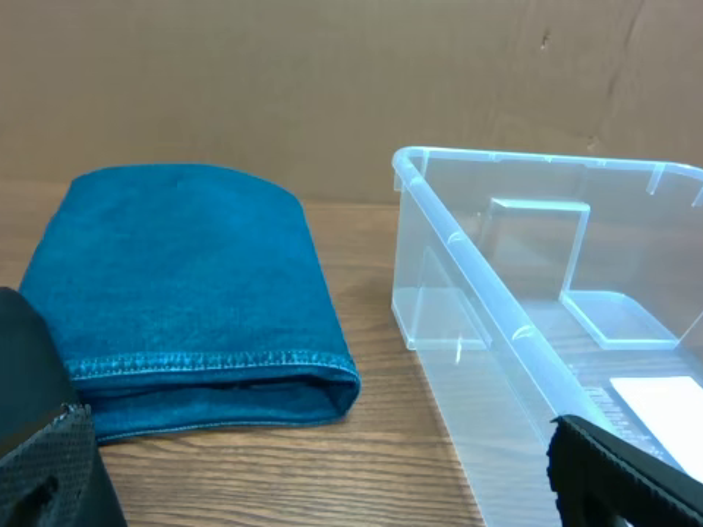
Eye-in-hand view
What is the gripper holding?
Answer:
nothing
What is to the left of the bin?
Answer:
folded blue denim
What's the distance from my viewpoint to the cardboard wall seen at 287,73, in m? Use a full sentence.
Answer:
The cardboard wall seen at 287,73 is at a depth of 0.543 meters.
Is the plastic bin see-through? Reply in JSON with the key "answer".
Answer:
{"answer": "yes"}
